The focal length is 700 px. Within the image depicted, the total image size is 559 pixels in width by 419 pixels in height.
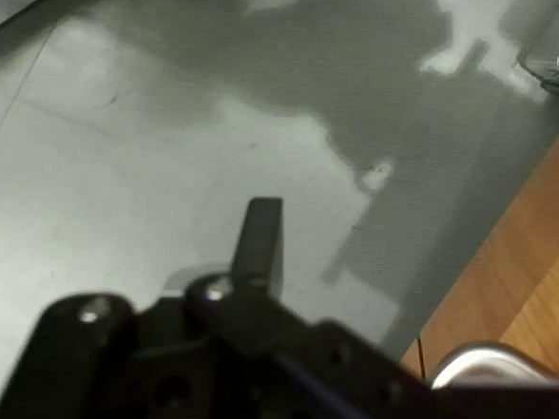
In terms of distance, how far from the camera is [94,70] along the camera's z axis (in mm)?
1057

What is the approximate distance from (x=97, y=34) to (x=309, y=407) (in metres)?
1.032

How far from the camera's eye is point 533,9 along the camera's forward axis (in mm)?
922

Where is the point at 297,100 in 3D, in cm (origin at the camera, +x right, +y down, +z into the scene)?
(2.6, -16.1, 101.8)

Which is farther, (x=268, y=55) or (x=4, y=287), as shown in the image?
(x=4, y=287)

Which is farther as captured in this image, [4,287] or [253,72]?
[4,287]

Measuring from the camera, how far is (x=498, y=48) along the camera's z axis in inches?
37.24

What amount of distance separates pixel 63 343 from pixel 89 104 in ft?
3.324

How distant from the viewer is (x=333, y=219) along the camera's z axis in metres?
1.052

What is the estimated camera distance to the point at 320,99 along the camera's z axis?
101.2cm

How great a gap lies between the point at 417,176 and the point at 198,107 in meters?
0.341

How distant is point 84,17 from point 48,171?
0.789 ft

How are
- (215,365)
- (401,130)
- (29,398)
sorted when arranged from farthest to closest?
1. (401,130)
2. (215,365)
3. (29,398)

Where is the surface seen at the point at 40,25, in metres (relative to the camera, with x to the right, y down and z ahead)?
(-0.352, -0.274, 1.054)

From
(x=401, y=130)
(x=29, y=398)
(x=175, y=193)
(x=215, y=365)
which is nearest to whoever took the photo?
(x=29, y=398)

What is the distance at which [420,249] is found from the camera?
1039 mm

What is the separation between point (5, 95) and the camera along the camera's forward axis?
1085 millimetres

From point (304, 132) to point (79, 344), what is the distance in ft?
3.071

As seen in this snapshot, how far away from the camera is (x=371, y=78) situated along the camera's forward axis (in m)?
0.991

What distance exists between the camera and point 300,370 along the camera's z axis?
9.1 centimetres

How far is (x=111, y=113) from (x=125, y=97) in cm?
3.4

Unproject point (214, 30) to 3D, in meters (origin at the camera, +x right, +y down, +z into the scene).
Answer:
(-0.094, -0.261, 1.014)

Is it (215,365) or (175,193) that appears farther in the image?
(175,193)
